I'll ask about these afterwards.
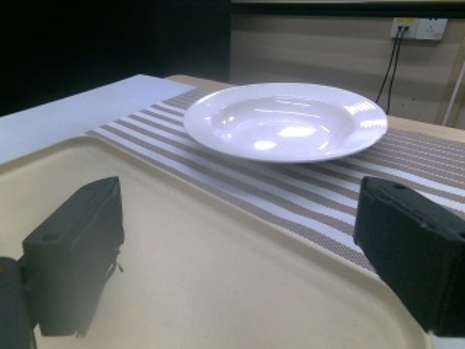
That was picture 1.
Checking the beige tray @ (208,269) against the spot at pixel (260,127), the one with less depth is the beige tray @ (208,269).
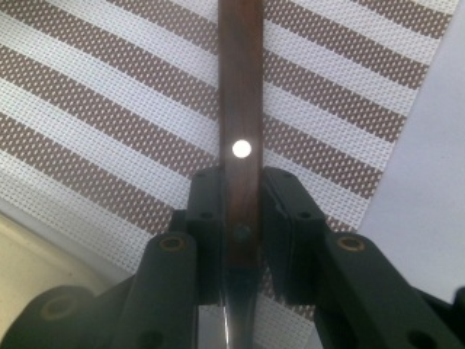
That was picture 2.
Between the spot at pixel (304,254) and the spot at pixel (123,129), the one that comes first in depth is the spot at pixel (304,254).
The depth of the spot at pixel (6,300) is 9.6 centimeters.
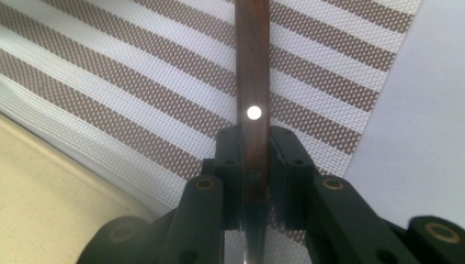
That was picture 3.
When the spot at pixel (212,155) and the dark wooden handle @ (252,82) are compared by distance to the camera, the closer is the dark wooden handle @ (252,82).
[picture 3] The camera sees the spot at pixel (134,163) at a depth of 11.3 centimeters.
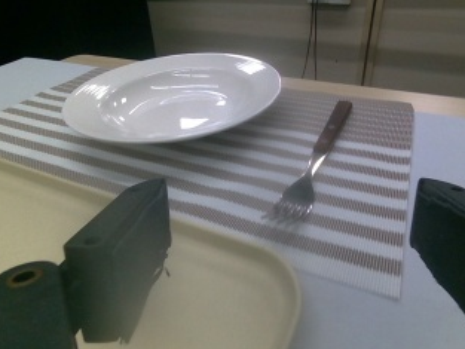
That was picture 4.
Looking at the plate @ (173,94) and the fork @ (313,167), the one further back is the plate.
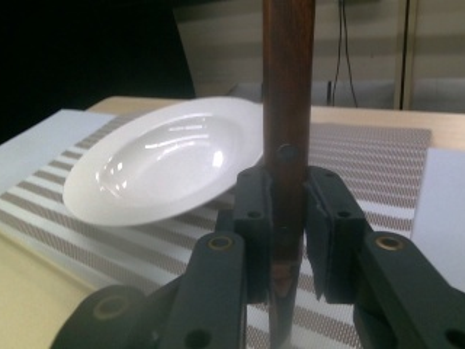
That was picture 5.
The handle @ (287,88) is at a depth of 8.3 centimeters.
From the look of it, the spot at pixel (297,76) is 8.2 centimeters from the camera.
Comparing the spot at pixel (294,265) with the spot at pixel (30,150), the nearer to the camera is the spot at pixel (294,265).
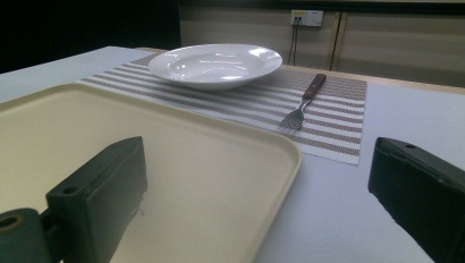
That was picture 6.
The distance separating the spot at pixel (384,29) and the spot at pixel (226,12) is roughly 89.6 centimeters.
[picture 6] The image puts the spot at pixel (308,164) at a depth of 22.3 centimeters.
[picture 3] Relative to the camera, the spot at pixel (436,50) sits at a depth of 11.3 centimeters.
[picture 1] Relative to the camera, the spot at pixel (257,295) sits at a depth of 18.9 centimeters.
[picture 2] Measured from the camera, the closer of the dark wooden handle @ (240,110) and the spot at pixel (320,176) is the dark wooden handle @ (240,110).
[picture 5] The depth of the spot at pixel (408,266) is 5.6 centimeters.
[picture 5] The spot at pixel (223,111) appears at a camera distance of 36.7 centimeters.
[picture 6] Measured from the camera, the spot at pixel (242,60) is 44.4 centimeters away.
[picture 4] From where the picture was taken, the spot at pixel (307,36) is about 135.6 centimeters away.
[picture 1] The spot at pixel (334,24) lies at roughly 137.6 centimeters from the camera.
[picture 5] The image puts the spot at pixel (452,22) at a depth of 105.3 centimeters.
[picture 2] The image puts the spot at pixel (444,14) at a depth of 12.3 centimeters.
